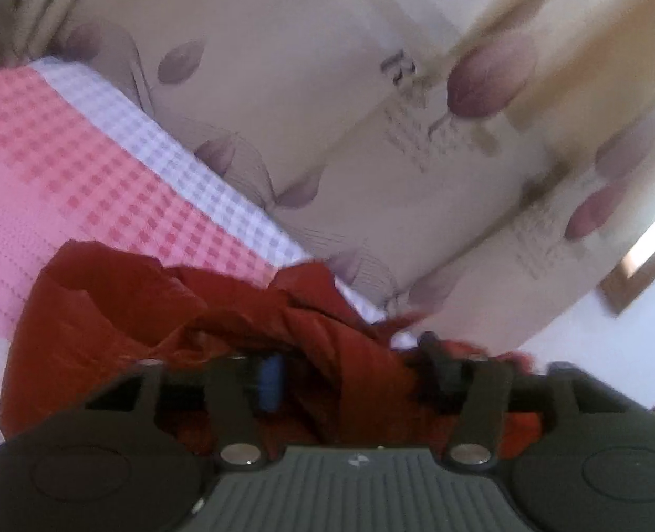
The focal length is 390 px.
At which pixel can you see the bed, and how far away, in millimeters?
[36,159], 290 millimeters

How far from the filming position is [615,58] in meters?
0.406

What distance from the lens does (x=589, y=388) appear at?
75 mm

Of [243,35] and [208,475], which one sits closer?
[208,475]

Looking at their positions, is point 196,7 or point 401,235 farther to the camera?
point 401,235

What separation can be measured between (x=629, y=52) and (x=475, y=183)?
1.146 feet

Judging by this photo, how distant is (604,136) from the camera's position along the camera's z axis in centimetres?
45.6

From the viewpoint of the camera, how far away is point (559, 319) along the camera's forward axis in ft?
2.155

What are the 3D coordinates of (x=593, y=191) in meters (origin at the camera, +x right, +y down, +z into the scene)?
(0.400, -0.110, 0.482)

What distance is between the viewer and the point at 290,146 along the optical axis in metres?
0.525

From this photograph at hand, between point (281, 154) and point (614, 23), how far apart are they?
1.815 ft

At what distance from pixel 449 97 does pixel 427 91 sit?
0.029 metres

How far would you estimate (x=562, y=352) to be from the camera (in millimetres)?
693

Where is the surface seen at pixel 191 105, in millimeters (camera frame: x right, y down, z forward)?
(-199, -227, 504)

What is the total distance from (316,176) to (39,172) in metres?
0.363

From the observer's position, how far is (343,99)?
0.490 m

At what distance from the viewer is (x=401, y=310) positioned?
25.13 inches

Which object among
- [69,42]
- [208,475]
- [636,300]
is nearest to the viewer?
[208,475]
